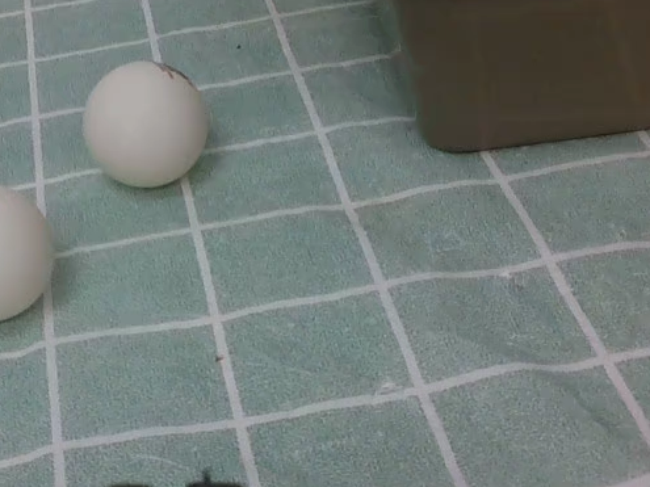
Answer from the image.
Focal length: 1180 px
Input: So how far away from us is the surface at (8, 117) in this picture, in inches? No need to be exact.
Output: About 16 in
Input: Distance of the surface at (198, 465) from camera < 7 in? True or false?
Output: False
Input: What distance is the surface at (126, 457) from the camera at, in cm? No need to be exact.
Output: About 29 cm
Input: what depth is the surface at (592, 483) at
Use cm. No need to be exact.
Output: About 29 cm
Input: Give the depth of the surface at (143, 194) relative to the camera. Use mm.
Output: About 375 mm
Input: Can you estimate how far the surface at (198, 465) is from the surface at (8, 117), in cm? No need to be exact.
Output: About 17 cm
